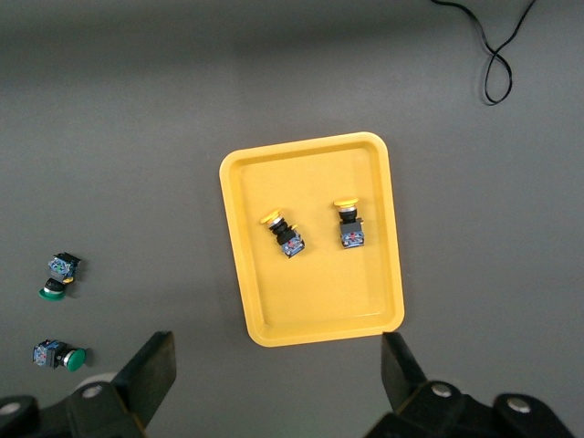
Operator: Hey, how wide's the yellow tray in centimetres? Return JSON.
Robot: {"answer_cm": 26.8}
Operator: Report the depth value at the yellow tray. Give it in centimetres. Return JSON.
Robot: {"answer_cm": 61.4}
